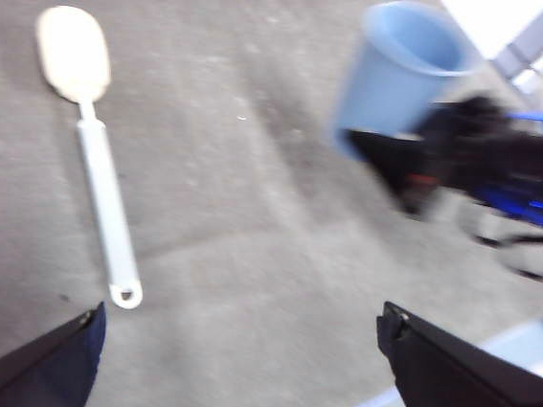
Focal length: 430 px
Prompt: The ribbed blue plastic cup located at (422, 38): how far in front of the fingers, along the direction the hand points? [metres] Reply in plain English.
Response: The remaining forward travel before the fingers are even with the ribbed blue plastic cup located at (422, 38) is 0.28 metres.

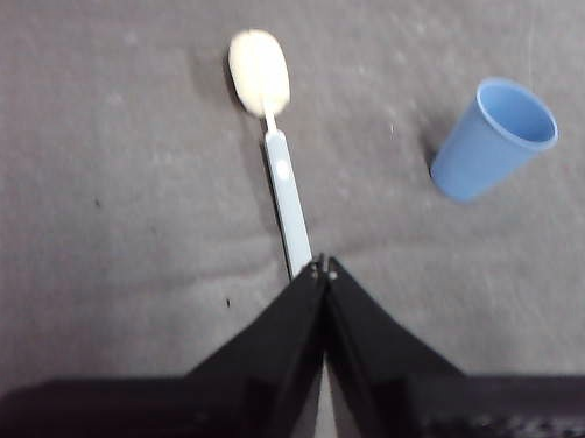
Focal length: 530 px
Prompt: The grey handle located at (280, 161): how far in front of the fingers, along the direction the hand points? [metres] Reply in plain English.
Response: The remaining forward travel before the fingers are even with the grey handle located at (280, 161) is 0.31 metres.

